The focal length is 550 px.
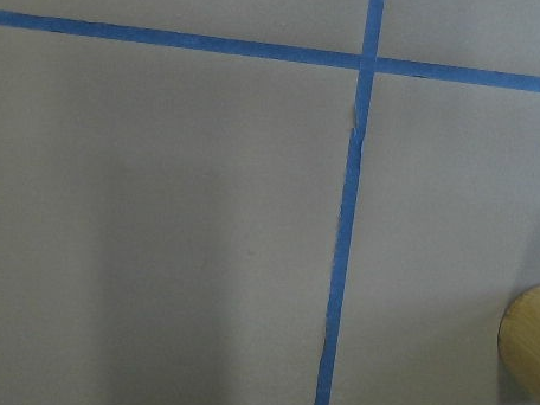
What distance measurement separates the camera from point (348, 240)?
0.38 meters

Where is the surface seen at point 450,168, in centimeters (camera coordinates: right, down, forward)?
(12.4, -2.3, 37.0)

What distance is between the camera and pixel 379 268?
378 millimetres

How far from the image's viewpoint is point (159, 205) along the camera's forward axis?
15.00 inches

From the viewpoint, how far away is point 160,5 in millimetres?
369

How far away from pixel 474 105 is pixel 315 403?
0.23m

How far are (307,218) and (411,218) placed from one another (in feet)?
0.23

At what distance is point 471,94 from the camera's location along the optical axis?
1.199 feet

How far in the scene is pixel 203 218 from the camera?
1.249 feet

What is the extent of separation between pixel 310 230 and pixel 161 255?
4.12 inches

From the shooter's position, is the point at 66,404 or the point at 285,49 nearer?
the point at 285,49

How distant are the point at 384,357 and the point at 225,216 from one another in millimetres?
148

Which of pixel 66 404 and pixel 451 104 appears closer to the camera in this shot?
pixel 451 104

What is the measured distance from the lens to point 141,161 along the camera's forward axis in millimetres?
379

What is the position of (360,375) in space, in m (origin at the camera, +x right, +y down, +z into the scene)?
(0.063, 0.121, 0.385)

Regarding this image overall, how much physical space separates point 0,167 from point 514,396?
391 mm

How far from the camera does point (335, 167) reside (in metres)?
0.37

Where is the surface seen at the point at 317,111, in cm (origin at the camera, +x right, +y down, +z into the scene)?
(3.3, -6.2, 37.1)

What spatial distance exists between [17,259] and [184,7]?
0.21 meters

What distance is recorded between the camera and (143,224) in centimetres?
38.3
